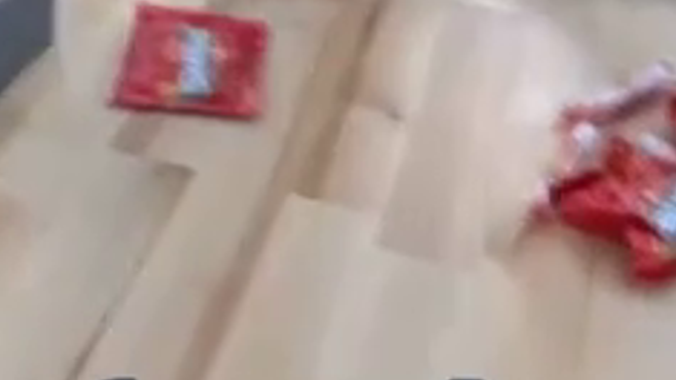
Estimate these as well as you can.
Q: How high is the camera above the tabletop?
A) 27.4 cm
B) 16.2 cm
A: A
